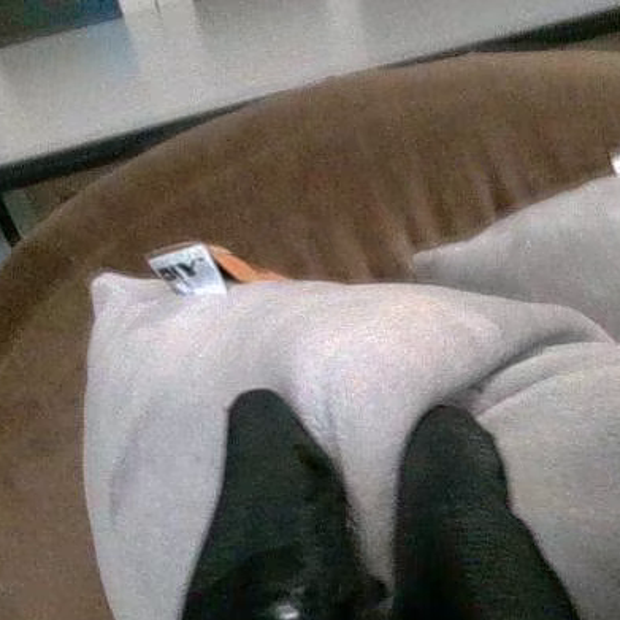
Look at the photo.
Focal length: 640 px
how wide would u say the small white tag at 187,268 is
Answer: 1.4 centimeters.
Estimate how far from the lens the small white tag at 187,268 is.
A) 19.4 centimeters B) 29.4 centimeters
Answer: A
